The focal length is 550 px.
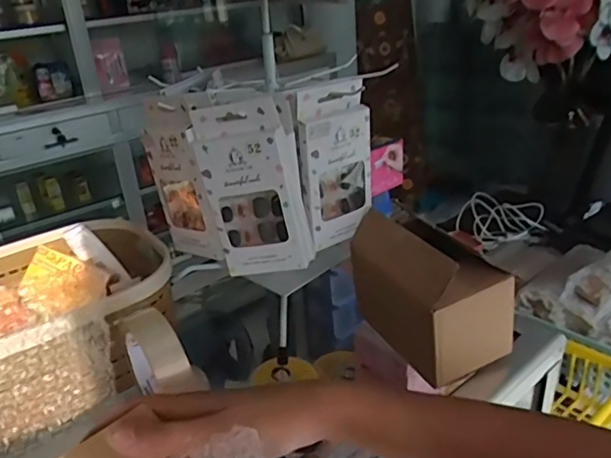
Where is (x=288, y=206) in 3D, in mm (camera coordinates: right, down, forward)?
(-14, -18, 440)

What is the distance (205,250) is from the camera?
48.5cm

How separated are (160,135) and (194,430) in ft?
0.854

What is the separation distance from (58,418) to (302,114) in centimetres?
30.4

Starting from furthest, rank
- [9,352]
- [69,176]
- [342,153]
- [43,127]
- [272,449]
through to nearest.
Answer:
1. [69,176]
2. [43,127]
3. [342,153]
4. [9,352]
5. [272,449]

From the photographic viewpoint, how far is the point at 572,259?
82.1 centimetres

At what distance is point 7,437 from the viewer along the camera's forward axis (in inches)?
15.23

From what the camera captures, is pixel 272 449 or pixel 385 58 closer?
pixel 272 449

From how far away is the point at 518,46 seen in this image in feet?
3.667

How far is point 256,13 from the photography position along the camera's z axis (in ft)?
7.468

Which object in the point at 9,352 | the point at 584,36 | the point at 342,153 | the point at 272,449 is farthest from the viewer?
the point at 584,36

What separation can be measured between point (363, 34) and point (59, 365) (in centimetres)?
243.7

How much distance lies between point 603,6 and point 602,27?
0.120 ft

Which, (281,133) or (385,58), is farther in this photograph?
(385,58)

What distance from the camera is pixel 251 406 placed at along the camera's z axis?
0.301m

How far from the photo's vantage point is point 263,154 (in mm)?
423

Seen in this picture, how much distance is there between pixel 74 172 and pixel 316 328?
4.181 feet

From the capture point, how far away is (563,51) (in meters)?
1.070

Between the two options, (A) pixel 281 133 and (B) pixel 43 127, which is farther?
(B) pixel 43 127

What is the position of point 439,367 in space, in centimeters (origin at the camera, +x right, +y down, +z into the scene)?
(10.7, 11.0, 44.0)

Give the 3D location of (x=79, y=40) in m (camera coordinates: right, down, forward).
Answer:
(-0.698, -0.582, 1.706)

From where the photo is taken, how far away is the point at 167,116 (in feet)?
1.537

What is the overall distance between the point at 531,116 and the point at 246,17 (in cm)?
147.7
